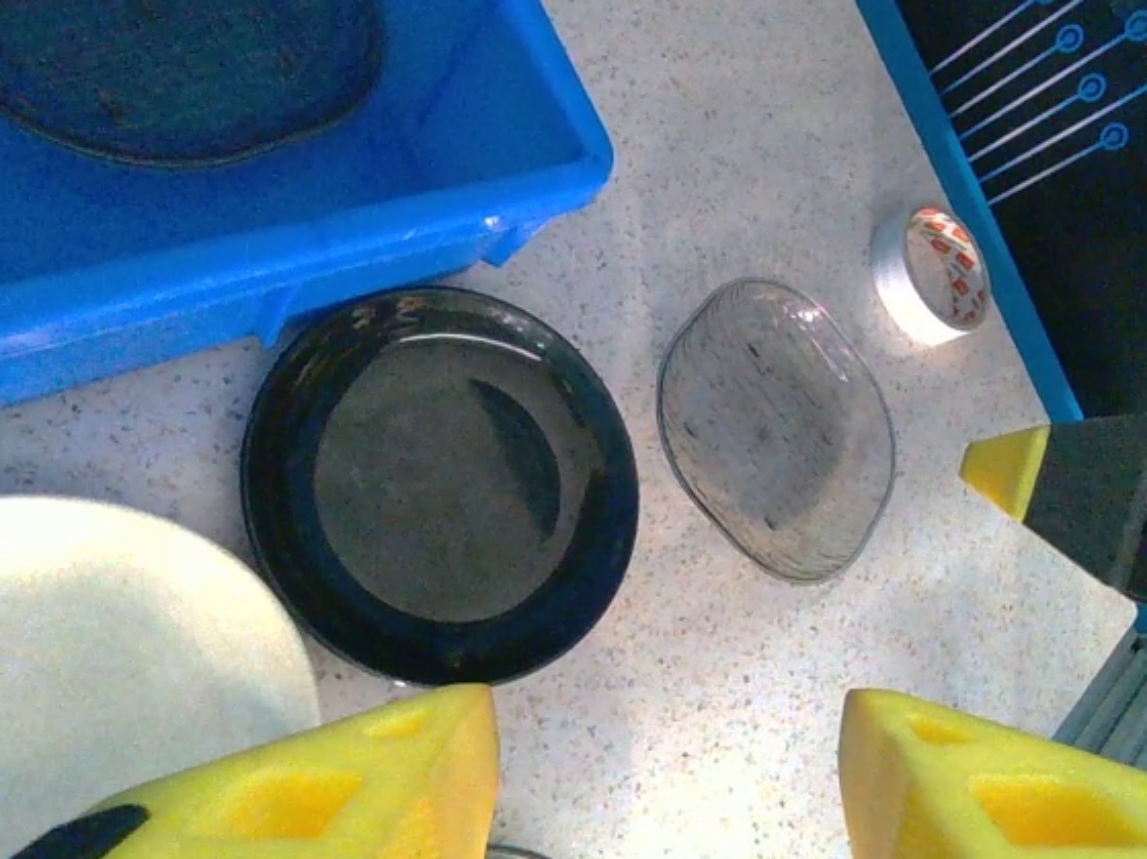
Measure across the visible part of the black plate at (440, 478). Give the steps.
Physical span: about 14.7 cm
Opposite edges: (243, 486), (637, 486)
Span in pixels = 637 - 243 = 394 px
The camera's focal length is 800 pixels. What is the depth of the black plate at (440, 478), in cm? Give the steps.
Distance from the camera = focal length * physical span / span in pixels = 800 * 14.7 / 394 = 29.8 cm
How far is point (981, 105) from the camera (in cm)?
59.4
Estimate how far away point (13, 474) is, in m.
0.235
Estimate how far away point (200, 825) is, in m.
0.062
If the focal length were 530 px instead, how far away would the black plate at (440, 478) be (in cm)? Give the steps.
Distance from the camera = focal length * physical span / span in pixels = 530 * 14.7 / 394 = 19.8 cm
